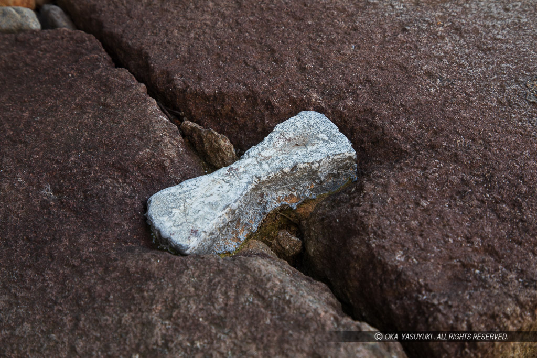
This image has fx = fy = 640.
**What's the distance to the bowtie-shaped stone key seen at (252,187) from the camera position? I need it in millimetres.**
533 mm

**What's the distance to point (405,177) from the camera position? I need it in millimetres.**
519 mm

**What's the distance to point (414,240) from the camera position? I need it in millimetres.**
482 mm

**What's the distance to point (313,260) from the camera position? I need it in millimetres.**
528 mm

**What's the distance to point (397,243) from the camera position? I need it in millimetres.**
481 mm

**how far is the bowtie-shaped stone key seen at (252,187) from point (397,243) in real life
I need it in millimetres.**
128 mm

